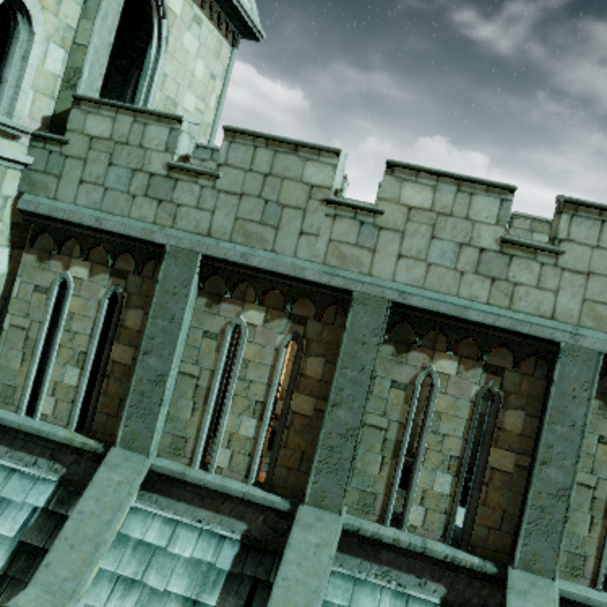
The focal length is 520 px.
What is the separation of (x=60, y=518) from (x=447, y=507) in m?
6.06

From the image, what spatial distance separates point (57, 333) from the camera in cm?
959

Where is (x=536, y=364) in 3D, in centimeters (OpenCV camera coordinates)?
(361, 91, 785)

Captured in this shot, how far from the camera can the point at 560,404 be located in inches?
298

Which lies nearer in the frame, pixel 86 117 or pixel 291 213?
pixel 291 213

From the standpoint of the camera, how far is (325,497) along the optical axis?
8.47 m

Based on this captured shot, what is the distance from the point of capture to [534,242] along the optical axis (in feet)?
24.6

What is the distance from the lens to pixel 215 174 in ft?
28.1

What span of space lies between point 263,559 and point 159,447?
95.3 inches

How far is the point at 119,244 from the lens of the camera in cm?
923

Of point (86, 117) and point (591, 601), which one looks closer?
point (591, 601)

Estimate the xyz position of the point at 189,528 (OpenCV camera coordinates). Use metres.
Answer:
(-1.72, 3.44, 9.04)

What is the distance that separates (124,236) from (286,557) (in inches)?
220

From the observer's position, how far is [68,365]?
31.5 feet

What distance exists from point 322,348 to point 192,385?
7.44 ft

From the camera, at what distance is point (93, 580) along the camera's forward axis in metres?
8.72

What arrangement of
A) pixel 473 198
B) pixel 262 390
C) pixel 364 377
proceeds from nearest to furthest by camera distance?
pixel 473 198, pixel 364 377, pixel 262 390

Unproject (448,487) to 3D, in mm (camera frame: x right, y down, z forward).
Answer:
(2284, 2781, 8279)

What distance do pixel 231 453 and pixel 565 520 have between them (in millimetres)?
5184

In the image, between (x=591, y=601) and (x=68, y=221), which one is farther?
(x=68, y=221)

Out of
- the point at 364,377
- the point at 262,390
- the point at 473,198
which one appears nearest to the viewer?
the point at 473,198

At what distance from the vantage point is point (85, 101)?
9.07 m

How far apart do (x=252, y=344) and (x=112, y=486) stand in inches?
116
